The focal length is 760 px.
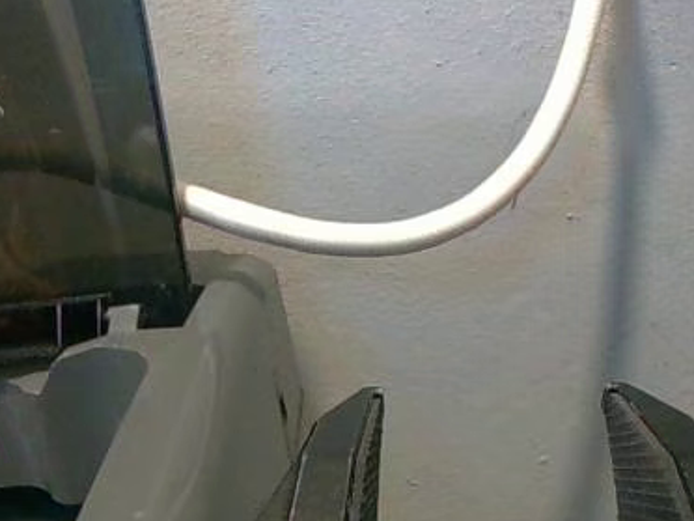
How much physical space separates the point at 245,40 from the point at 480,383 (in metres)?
0.32

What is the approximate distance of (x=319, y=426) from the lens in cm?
9.5

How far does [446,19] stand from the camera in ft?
1.76

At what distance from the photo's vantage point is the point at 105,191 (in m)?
0.40

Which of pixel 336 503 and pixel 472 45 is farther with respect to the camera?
pixel 472 45

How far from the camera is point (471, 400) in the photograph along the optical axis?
612mm

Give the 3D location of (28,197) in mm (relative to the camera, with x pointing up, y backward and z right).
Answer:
(32, -402, -161)

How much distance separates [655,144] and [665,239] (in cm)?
7.5

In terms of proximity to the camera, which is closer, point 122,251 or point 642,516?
point 642,516

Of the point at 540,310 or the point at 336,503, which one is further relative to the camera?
the point at 540,310

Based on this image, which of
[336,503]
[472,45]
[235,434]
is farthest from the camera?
[472,45]

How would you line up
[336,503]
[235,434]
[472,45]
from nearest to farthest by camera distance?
[336,503]
[235,434]
[472,45]

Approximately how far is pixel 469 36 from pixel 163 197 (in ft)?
0.86

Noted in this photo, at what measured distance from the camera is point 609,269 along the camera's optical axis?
578mm

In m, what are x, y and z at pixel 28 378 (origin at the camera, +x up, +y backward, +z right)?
(-0.060, -0.392, -0.160)

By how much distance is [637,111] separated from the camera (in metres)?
0.54

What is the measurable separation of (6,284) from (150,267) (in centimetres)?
8.0

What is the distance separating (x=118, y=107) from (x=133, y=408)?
0.16m

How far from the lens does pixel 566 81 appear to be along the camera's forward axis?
382 mm

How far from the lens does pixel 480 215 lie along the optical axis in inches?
15.40

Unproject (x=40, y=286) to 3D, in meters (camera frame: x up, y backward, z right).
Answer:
(-0.015, -0.413, -0.162)

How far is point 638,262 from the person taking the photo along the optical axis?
57.5 centimetres

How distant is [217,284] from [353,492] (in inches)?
13.10
